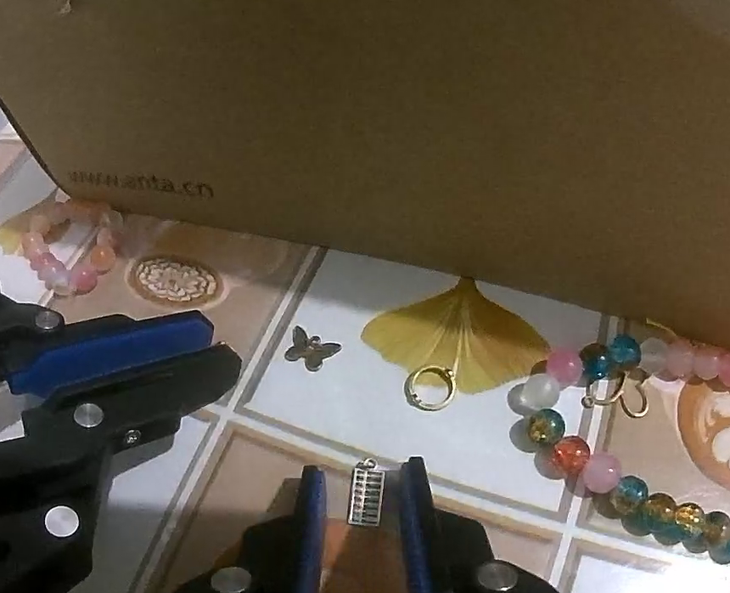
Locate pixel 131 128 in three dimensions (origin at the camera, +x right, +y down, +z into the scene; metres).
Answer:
(-0.073, -0.055, 0.149)

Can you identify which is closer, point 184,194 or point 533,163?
point 533,163

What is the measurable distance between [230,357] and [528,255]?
86 mm

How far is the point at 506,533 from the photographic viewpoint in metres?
0.115

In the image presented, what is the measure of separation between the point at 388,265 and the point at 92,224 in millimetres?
127

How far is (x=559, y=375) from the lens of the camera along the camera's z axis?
0.131 m

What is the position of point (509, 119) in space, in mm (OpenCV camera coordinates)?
(30, -38, 103)

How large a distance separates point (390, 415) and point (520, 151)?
0.075 metres

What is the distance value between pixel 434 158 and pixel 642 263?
0.060 meters

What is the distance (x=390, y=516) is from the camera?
12.1 cm

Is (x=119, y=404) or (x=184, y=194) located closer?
(x=119, y=404)

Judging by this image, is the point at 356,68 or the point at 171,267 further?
the point at 171,267

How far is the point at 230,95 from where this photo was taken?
0.124m

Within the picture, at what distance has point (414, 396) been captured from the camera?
0.138 metres

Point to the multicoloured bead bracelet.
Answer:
[661, 506]

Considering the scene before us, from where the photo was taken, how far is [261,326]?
158mm

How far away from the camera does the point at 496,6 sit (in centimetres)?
8.2

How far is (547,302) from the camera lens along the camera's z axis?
5.93 inches
